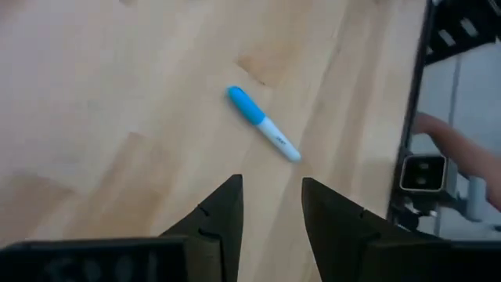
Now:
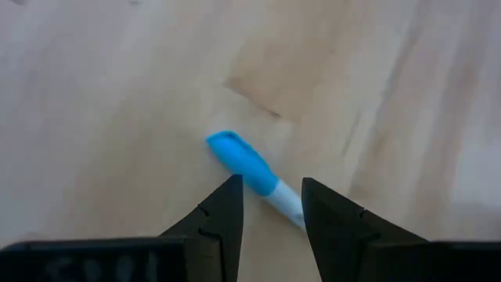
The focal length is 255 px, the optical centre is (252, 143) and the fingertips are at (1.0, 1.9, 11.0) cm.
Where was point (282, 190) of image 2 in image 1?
[267, 123]
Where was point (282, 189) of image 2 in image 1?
[267, 122]
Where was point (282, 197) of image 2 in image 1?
[267, 126]
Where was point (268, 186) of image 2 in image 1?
[260, 119]
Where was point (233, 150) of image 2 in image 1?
[241, 96]
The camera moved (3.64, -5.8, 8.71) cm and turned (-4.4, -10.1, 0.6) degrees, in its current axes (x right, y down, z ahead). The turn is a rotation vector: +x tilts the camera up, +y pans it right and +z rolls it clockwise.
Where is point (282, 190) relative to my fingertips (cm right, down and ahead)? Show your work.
In image 1: (267, 123)
Lens distortion: small
With the camera's turn undone = (267, 123) rotated by (4.4, 10.1, -0.6) degrees = (313, 102)
Disparity in y = 102 - 190 = -88 px
Pixels from centre = 102 - 143 = -41 px
Depth = (focal length * move down - pixels from centre * move ahead) / disparity = (255 * (-5.8) - (-41) * 8.71) / (-88) = (-1479 - (-357.11)) / (-88) = -1121.89 / (-88) = 12.7 cm
Right of the camera = (x - centre x) * depth / focal length = (282 - 252) * 12.7 / 255 = 1.5 cm
Down from the camera = (y - centre y) * depth / focal length = (190 - 143) * 12.7 / 255 = 2.3 cm
Offset = (right, down, depth) - fingertips = (1.5, 2.3, 12.7) - (1.0, 1.9, 11.0) = (0.5, 0.4, 1.7) cm
Between the fingers? maybe
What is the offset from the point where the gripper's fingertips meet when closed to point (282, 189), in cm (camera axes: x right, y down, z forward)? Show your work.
In image 1: (267, 122)
Lens distortion: small
With the camera's turn undone = (267, 122) rotated by (4.4, 10.1, -0.6) degrees = (313, 101)
Disparity in y = 101 - 189 = -88 px
Pixels from centre = 101 - 143 = -42 px
Depth = (focal length * move down - pixels from centre * move ahead) / disparity = (255 * (-5.8) - (-42) * 8.71) / (-88) = (-1479 - (-365.82)) / (-88) = -1113.18 / (-88) = 12.6 cm
Right of the camera = (x - centre x) * depth / focal length = (282 - 252) * 12.6 / 255 = 1.5 cm
Down from the camera = (y - centre y) * depth / focal length = (189 - 143) * 12.6 / 255 = 2.3 cm
Offset = (right, down, depth) - fingertips = (1.5, 2.3, 12.6) - (1.0, 1.9, 11.0) = (0.5, 0.4, 1.6) cm
Between the fingers? maybe
